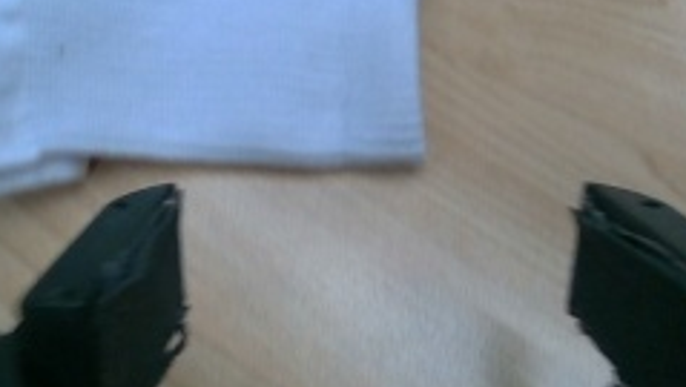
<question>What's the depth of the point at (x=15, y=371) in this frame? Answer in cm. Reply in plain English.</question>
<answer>I'd estimate 6.4cm.</answer>
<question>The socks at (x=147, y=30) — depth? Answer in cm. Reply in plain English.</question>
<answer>16.6cm.</answer>
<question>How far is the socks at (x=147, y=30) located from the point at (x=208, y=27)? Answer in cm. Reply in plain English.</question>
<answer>Roughly 1.6cm in a straight line.</answer>
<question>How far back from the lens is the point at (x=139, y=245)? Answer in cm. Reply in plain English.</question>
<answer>Approximately 8.0cm.</answer>
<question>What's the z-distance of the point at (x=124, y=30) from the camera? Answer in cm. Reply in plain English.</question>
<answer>I'd estimate 16.4cm.</answer>
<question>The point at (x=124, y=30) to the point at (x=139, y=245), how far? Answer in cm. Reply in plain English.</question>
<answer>10.3cm</answer>
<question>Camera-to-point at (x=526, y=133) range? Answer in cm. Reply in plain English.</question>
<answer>Its depth is about 16.4cm.</answer>
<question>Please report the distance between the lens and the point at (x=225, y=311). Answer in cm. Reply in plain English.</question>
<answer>I'd say 14.9cm.</answer>
